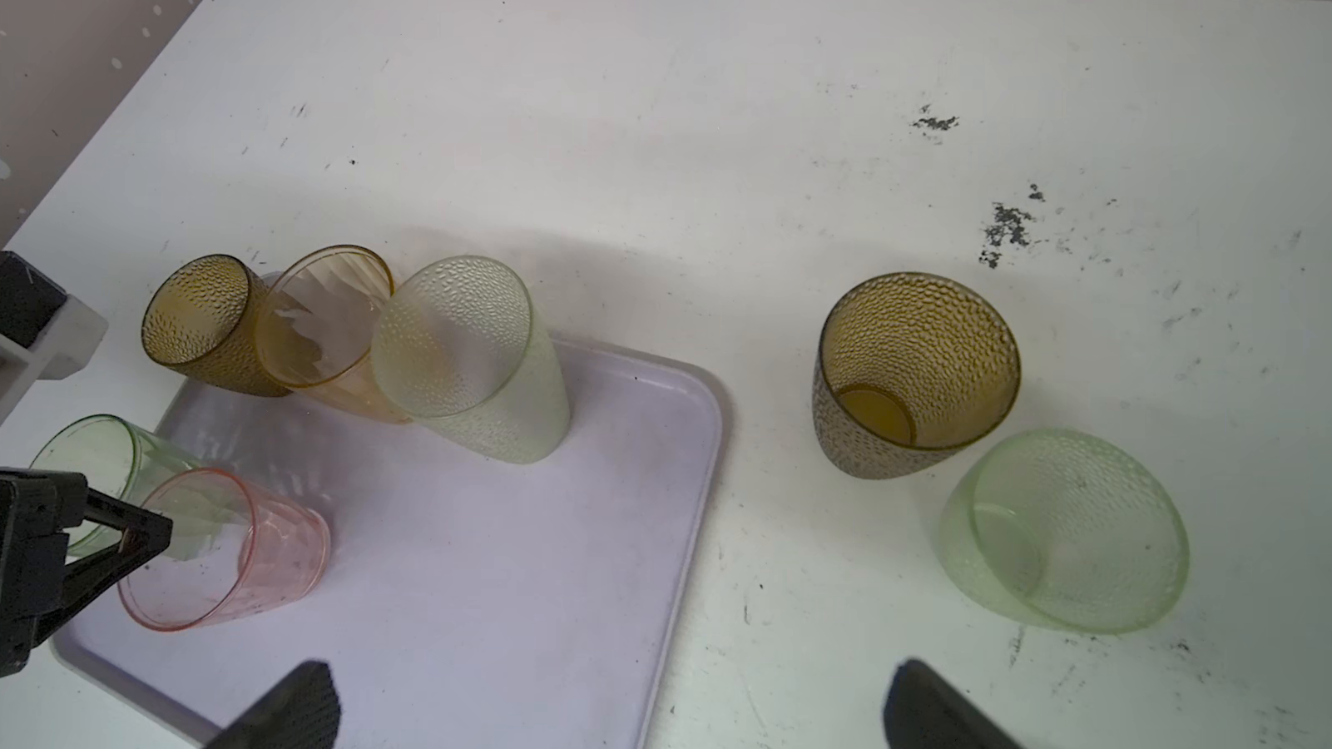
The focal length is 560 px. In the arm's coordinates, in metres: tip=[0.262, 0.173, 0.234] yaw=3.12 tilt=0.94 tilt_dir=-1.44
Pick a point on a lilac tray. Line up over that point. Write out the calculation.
Lilac tray: pixel (483, 617)
Going straight down, the gripper lands at: (694, 670)
Error right in the image ≈ -0.116 m
Error up in the image ≈ 0.027 m
Image right, in the arm's axes = (cos(yaw), sin(yaw)) = (cos(3.12), sin(3.12)) = (-1.000, 0.022)
Image up, in the arm's axes = (-sin(yaw), cos(yaw)) = (-0.022, -1.000)
Move = error right * image right + error up * image up = -0.116 * (-1.000, 0.022) + 0.027 * (-0.022, -1.000) = (0.115, -0.030) m
New position = tip + move = (0.262, 0.173) + (0.115, -0.030) = (0.377, 0.143) m
Length of the move = sqrt(0.115^2 + (-0.030)^2) = 0.119 m
Lined up to begin with (within 0.02 m)? 0.119 >= 0.02, so no
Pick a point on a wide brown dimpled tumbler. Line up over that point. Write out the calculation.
Wide brown dimpled tumbler: pixel (916, 367)
Going straight down, the gripper lands at: (694, 670)
Error right in the image ≈ 0.128 m
Error up in the image ≈ 0.132 m
Image right, in the arm's axes = (cos(yaw), sin(yaw)) = (cos(3.12), sin(3.12)) = (-1.000, 0.022)
Image up, in the arm's axes = (-sin(yaw), cos(yaw)) = (-0.022, -1.000)
Move = error right * image right + error up * image up = 0.128 * (-1.000, 0.022) + 0.132 * (-0.022, -1.000) = (-0.131, -0.129) m
New position = tip + move = (0.262, 0.173) + (-0.131, -0.129) = (0.131, 0.044) m
Length of the move = sqrt((-0.131)^2 + (-0.129)^2) = 0.184 m
Lined up to begin with (within 0.02 m)? 0.184 >= 0.02, so no
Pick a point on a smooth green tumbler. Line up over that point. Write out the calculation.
Smooth green tumbler: pixel (1066, 554)
Going straight down, the gripper lands at: (694, 670)
Error right in the image ≈ 0.181 m
Error up in the image ≈ 0.045 m
Image right, in the arm's axes = (cos(yaw), sin(yaw)) = (cos(3.12), sin(3.12)) = (-1.000, 0.022)
Image up, in the arm's axes = (-sin(yaw), cos(yaw)) = (-0.022, -1.000)
Move = error right * image right + error up * image up = 0.181 * (-1.000, 0.022) + 0.045 * (-0.022, -1.000) = (-0.182, -0.041) m
New position = tip + move = (0.262, 0.173) + (-0.182, -0.041) = (0.080, 0.132) m
Length of the move = sqrt((-0.182)^2 + (-0.041)^2) = 0.187 m
Lined up to begin with (within 0.02 m)? 0.187 >= 0.02, so no
